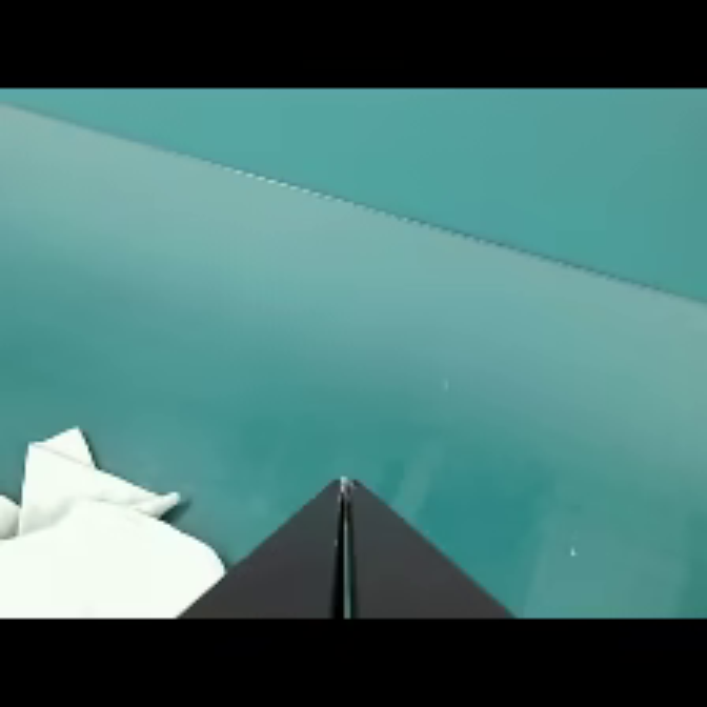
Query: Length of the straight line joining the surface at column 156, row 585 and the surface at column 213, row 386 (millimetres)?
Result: 163 millimetres
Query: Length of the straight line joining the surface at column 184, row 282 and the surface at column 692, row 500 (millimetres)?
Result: 441 millimetres
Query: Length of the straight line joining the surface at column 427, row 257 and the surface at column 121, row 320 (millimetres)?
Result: 272 millimetres
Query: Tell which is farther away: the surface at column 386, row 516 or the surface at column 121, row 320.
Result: The surface at column 121, row 320
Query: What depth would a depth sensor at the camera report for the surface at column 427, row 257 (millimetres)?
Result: 633 millimetres
